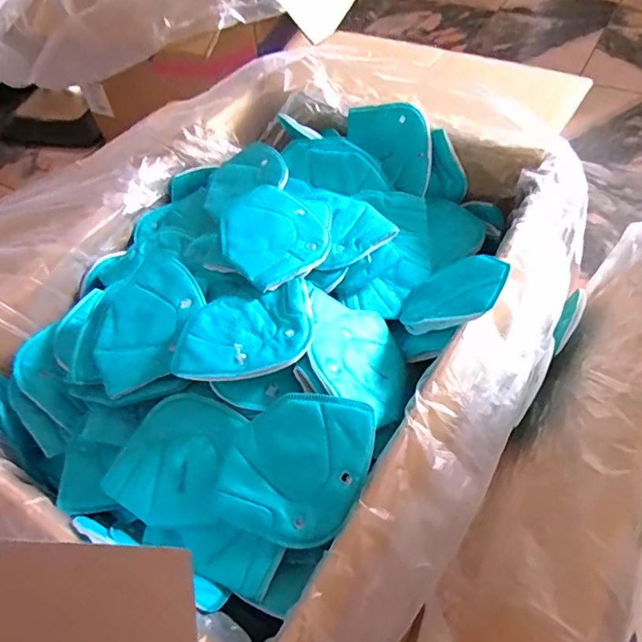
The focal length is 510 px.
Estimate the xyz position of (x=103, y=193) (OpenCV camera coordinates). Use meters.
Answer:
(-0.252, -0.148, 0.593)

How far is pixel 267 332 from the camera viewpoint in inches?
17.37

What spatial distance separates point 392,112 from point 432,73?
0.07 m

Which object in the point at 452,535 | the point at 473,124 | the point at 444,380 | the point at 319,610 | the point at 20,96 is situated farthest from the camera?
the point at 20,96

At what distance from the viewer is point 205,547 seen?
0.39 meters

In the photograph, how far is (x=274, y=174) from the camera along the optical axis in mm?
588

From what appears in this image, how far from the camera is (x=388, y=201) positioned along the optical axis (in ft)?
1.93

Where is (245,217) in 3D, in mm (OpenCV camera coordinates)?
(-76, -105, 518)

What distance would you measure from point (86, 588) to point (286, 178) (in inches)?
17.41

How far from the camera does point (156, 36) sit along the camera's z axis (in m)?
0.90

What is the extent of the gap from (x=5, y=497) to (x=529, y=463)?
1.395 feet

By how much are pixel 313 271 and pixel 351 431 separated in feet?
0.58

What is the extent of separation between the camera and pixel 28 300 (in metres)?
0.51

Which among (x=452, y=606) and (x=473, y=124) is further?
(x=473, y=124)

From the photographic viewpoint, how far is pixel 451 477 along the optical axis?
15.35 inches

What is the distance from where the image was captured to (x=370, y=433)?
15.55 inches

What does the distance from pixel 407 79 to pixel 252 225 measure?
0.29m

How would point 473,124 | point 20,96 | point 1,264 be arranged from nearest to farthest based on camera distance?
1. point 1,264
2. point 473,124
3. point 20,96

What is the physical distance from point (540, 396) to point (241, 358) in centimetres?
30.1

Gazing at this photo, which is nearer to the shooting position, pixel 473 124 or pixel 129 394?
pixel 129 394

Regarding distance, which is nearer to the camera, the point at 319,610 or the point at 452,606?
the point at 319,610

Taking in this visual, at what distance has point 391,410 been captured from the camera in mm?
437

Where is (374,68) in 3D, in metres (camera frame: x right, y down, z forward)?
(0.066, -0.311, 0.630)
